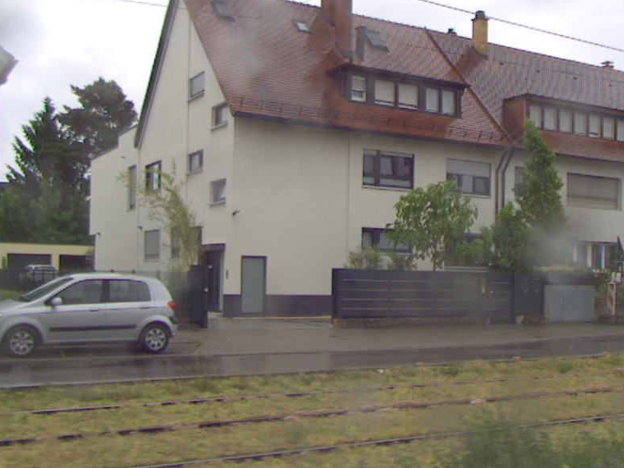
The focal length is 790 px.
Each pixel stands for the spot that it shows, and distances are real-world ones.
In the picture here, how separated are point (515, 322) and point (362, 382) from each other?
1429cm

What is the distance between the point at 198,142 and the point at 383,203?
7071 mm

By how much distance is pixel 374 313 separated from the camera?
22762mm

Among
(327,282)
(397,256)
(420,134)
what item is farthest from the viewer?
(420,134)

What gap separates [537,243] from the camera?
27.6 meters

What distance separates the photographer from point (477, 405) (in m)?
9.01

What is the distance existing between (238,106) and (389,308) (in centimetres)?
800

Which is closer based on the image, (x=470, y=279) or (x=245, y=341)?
(x=245, y=341)

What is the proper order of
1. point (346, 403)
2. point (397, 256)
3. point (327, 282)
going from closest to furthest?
point (346, 403)
point (397, 256)
point (327, 282)

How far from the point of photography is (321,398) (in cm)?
963

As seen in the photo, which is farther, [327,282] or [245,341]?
[327,282]

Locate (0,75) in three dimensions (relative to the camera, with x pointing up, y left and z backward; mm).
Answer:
(4638, 9498, -24565)

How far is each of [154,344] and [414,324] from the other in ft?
28.8

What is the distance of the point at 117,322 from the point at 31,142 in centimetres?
6652

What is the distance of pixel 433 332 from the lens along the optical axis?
20.2 m

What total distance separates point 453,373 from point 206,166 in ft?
57.1

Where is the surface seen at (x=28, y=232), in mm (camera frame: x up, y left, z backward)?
(87, 21086, -59336)

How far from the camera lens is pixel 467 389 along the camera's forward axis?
10.2 meters

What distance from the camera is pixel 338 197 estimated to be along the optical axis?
2803 centimetres

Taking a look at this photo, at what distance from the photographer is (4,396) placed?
30.5ft

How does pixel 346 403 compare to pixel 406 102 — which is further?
pixel 406 102

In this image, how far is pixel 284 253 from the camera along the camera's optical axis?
26.9 m

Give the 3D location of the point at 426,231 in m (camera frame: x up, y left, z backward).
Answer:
(0.06, -3.53, -24.09)
